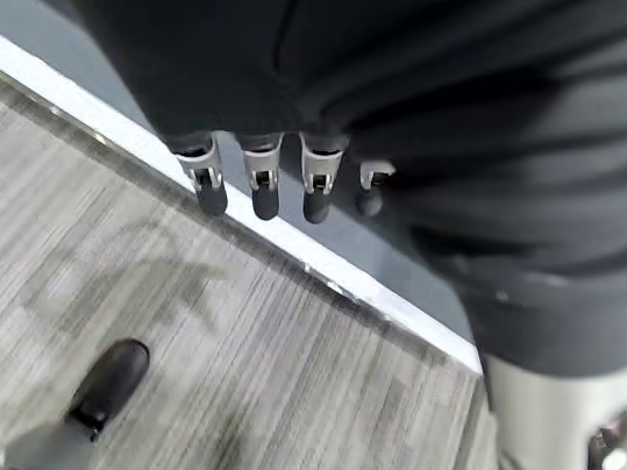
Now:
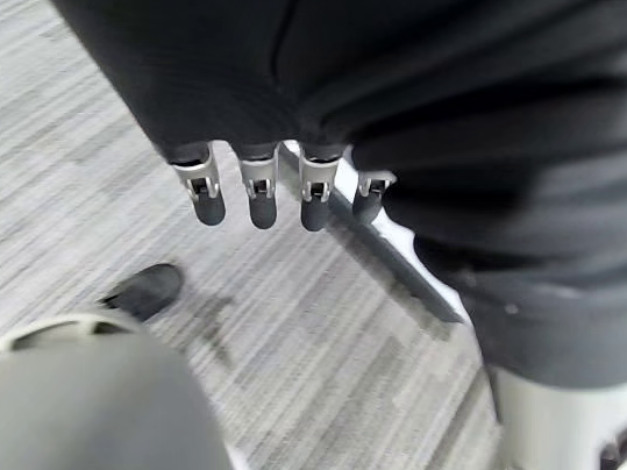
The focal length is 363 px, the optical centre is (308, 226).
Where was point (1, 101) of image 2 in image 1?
[36, 266]
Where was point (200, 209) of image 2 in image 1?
on the gripper
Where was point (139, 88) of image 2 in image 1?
on the gripper
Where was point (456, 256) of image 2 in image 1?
on the gripper
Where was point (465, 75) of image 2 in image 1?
on the gripper
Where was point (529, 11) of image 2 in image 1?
on the gripper
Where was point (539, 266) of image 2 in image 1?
on the gripper
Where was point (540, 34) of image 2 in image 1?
on the gripper
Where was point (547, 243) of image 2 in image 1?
on the gripper
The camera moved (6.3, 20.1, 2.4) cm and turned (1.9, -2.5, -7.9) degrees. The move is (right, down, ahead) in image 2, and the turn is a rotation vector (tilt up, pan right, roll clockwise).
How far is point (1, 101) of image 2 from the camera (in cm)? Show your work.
Match in image 1: (36, 266)
Lens distortion: small
With the camera's turn undone = (36, 266) rotated by (-1.9, 2.5, 7.9) degrees = (56, 241)
Parallax in y = 241 - 101 = 140 px
Pixels from centre = 241 - 226 = 15 px
Depth = (focal length * move down - pixels from centre * move ahead) / parallax = (363 * 20.1 - 15 * 2.4) / 140 = (7296.3 - 36) / 140 = 7260.3 / 140 = 51.9 cm
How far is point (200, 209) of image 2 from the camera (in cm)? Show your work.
Match in image 1: it moves with the camera, so can't triangulate
Estimated depth ≈ 18.0 cm
